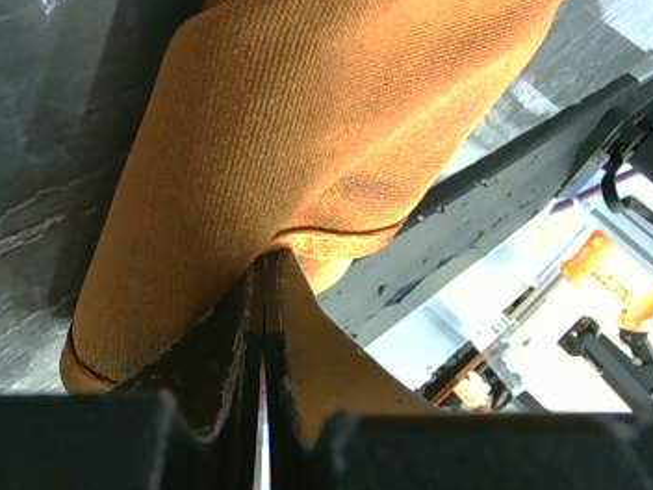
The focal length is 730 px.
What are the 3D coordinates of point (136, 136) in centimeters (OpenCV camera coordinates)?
(-2.6, -1.5, 9.8)

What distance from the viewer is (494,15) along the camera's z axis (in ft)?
0.379

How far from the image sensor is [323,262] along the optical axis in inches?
6.22

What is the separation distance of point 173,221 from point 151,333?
23 mm

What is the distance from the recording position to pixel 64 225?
0.331 ft

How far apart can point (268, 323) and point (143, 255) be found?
0.067 feet

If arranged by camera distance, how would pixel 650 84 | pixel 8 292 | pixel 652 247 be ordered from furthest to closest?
pixel 652 247 > pixel 650 84 > pixel 8 292

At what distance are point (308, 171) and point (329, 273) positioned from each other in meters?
0.062

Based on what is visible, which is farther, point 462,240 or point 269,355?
point 462,240

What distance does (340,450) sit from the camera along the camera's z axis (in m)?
0.035

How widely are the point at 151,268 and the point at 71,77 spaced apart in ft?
0.113

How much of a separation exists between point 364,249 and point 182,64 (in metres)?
0.086

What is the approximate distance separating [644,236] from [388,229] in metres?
0.768

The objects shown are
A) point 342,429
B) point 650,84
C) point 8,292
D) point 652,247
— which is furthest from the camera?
point 652,247

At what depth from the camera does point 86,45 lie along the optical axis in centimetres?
7.7

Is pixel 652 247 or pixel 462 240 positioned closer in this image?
pixel 462 240

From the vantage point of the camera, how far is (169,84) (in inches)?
3.47

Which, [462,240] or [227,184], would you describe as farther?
[462,240]

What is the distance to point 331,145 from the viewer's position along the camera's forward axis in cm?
10.8

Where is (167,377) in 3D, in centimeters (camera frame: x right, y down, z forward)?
(-1.8, 1.5, 8.4)

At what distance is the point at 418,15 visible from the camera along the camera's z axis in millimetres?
99

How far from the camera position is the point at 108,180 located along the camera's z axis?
0.101 metres

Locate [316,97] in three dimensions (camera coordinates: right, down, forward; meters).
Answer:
(-0.001, -0.020, 0.095)
